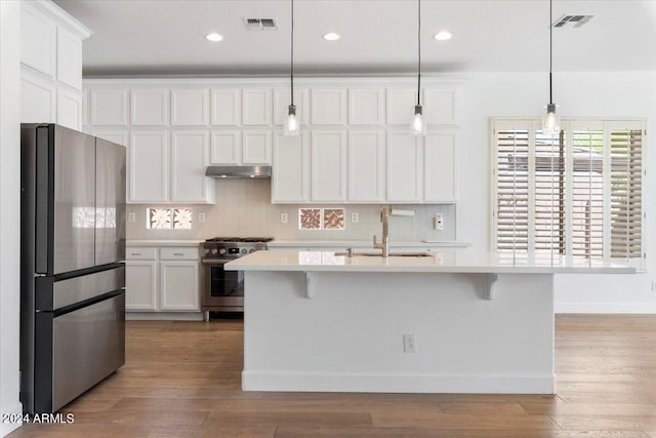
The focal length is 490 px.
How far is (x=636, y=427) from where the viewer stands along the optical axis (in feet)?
8.85

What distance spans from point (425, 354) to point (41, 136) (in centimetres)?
267

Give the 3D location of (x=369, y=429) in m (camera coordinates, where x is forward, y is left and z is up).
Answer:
(2.66, -0.22, -1.13)

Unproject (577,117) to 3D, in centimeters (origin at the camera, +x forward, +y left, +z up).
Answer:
(581, -294, 119)

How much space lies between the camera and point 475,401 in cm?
306

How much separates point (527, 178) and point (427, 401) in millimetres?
3594

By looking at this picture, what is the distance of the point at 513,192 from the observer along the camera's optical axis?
5.78m

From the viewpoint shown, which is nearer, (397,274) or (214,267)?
(397,274)

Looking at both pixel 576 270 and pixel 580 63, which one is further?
pixel 580 63

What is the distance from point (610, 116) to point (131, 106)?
5528 millimetres

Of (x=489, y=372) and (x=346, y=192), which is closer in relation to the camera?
(x=489, y=372)

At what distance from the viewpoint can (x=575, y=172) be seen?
579cm

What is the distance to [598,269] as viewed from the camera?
2.74 meters

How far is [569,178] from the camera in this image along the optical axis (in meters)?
5.78

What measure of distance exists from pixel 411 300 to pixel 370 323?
12.2 inches

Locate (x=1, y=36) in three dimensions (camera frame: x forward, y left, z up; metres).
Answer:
(2.66, 1.76, 0.98)

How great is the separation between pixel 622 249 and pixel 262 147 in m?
4.33

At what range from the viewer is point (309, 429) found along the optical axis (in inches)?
104

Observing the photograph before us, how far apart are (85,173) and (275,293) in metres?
1.41

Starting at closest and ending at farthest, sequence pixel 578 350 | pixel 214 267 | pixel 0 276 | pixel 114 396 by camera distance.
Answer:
1. pixel 0 276
2. pixel 114 396
3. pixel 578 350
4. pixel 214 267

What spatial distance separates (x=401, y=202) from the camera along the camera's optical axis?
18.0ft

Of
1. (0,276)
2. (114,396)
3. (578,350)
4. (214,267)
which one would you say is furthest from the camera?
(214,267)

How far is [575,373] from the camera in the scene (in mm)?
3613
